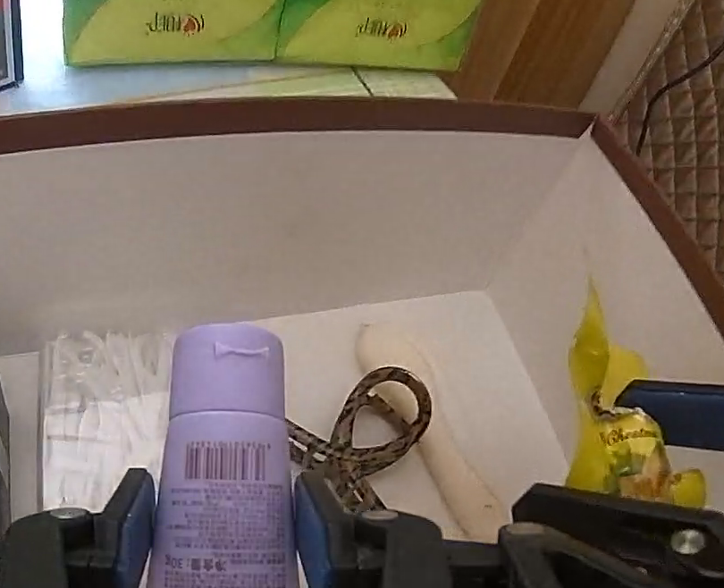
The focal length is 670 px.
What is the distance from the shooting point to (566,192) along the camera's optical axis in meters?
0.276

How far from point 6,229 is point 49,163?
29 mm

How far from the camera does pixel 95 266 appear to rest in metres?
0.216

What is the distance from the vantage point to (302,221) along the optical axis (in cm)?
24.3

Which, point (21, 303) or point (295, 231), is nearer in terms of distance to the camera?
point (21, 303)

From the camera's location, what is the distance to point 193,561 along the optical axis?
12.3 centimetres

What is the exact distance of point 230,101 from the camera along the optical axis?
19.2 cm

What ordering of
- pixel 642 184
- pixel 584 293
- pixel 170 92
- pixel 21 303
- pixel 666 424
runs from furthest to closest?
pixel 170 92
pixel 584 293
pixel 642 184
pixel 21 303
pixel 666 424

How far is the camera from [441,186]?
256mm

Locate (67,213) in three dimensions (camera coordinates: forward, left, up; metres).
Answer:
(0.192, 0.091, 0.026)

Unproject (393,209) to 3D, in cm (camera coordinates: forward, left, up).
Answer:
(25.8, -1.3, 3.3)

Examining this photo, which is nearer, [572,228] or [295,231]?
[295,231]

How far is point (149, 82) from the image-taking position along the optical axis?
14.59 inches

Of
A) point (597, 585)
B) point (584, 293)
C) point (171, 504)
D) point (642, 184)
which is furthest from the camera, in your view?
point (584, 293)

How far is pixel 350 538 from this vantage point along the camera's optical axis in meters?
0.105

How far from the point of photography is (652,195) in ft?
0.776

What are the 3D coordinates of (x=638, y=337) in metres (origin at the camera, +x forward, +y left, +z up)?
(0.251, -0.112, -0.016)

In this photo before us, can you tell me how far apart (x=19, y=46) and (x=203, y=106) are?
0.695ft

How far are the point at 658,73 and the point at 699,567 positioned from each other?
735 mm

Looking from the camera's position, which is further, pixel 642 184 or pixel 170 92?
pixel 170 92

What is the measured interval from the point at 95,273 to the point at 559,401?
210mm

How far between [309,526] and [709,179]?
734 mm

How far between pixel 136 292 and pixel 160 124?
74mm
